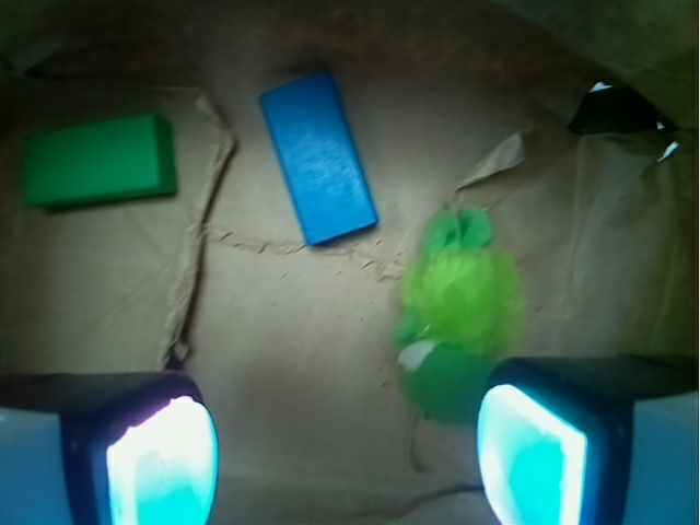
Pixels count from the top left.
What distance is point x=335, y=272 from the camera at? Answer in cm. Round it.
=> 15cm.
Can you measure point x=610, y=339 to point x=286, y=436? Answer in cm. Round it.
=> 14cm.
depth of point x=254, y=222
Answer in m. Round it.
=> 0.15m.
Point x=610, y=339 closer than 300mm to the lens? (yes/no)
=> Yes.
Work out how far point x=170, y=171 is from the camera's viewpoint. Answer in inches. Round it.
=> 6in.
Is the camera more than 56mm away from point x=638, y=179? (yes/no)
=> Yes.
